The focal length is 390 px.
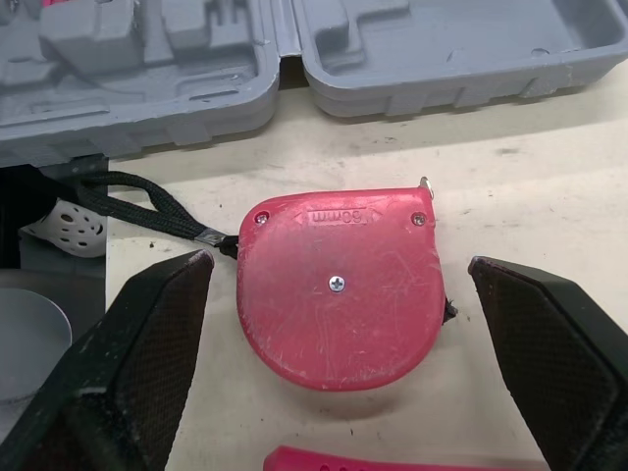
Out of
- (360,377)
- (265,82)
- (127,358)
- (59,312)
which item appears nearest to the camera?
(127,358)

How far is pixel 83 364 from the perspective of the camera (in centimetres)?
5.7

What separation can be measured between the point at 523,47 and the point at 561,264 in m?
0.09

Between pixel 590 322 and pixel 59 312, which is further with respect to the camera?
pixel 59 312

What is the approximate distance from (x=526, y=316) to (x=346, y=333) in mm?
40

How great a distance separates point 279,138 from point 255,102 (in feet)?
0.07

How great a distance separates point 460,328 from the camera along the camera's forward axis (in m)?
0.12

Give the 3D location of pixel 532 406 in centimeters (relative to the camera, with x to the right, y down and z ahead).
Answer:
(4.3, 3.4, 7.6)

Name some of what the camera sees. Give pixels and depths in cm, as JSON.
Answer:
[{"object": "red tape measure", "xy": [339, 293], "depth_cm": 9.8}]

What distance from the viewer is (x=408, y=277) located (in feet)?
0.33

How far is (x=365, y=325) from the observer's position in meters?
0.10

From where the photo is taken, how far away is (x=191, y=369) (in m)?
0.08

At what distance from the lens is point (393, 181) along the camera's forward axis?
133 millimetres

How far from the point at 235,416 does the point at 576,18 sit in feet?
0.62

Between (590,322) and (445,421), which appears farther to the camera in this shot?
(445,421)

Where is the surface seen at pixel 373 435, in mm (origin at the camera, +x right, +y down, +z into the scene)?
(16, 55, 107)

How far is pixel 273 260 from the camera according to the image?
0.334ft

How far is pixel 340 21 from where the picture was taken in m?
0.14
